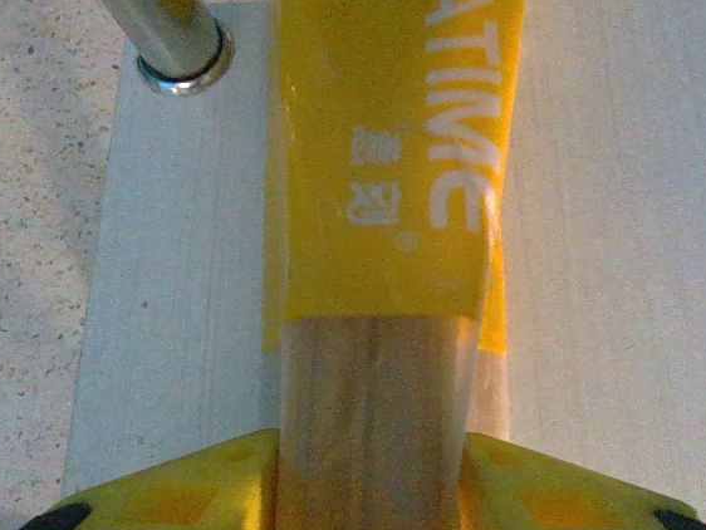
Query: Estimate, in the real 3D scene, the distance from the spot at column 310, row 155 to the yellow spaghetti pack near column 387, row 166. I need it in cm. Reply in plain English.
Result: Around 1.7 cm.
Query: The spot at column 510, row 519 is how far from the spot at column 59, row 73? I need it in cm. Reply in plain English.
Result: About 26.9 cm apart.
Query: What's the range from the camera to the yellow spaghetti pack near column 387, row 166? I need it in cm. Reply in plain English.
Result: It's roughly 10.5 cm from the lens.
Query: I'd like to know which is nearer the camera: the spot at column 59, row 73 or the spot at column 668, row 211. Reply in plain English.
Result: The spot at column 668, row 211 is closer to the camera.
Query: Estimate depth: the spot at column 686, row 421. I need it in cm. Reply in plain English.
Result: The depth is 11.9 cm.
Query: what depth is the spot at column 310, row 155 at
I need it in cm. Reply in plain English.
Result: Roughly 10.8 cm.
Query: How far is the spot at column 686, row 421 located from the spot at column 465, row 234? I need it in cm. Reply in plain English.
Result: Roughly 7.8 cm.
